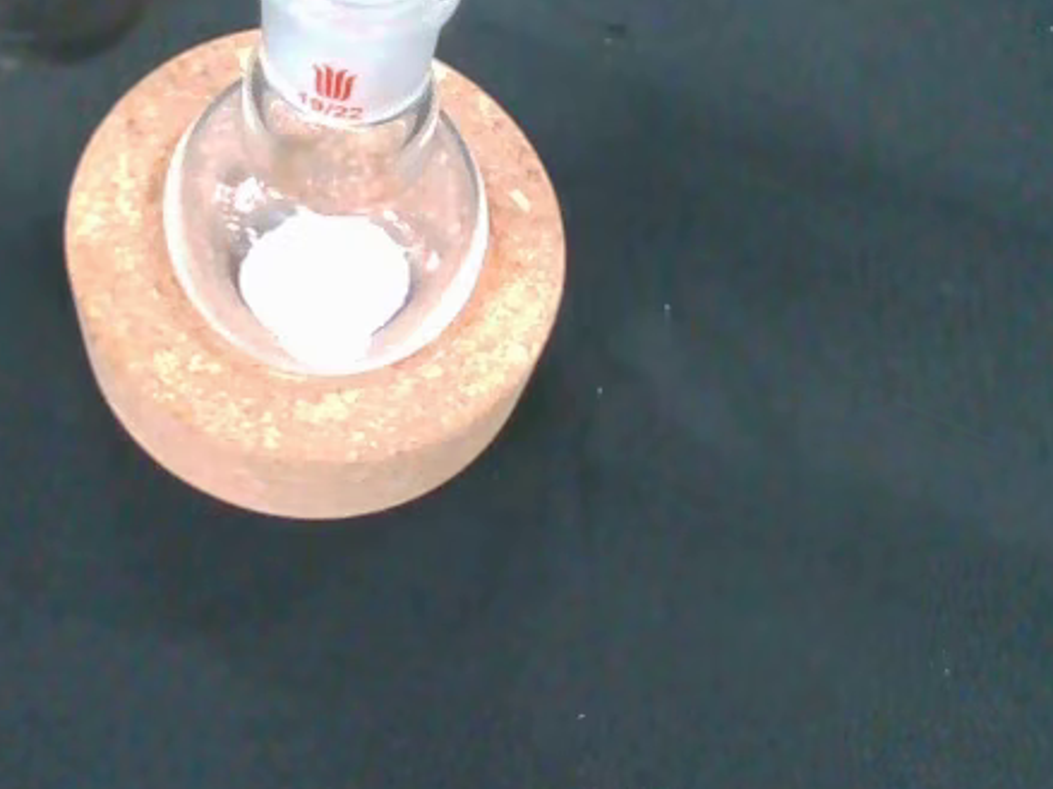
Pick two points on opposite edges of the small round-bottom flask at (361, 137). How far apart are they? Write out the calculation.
Actual span ≈ 4.1 cm
Opposite edges: (224, 93), (478, 175)
Span in pixels = √((478 - 224)² + (175 - 93)²) = 267 px
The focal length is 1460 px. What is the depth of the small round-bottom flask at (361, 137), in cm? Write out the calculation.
Distance from the camera = focal length · actual span / span in pixels = 1460 · 4.1 / 267 = 22.4 cm
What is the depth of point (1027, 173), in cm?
30.5
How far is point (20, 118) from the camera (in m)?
0.263
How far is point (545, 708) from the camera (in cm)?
24.2
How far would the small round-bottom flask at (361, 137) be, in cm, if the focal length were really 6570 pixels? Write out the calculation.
Distance from the camera = focal length · actual span / span in pixels = 6570 · 4.1 / 267 = 100.9 cm
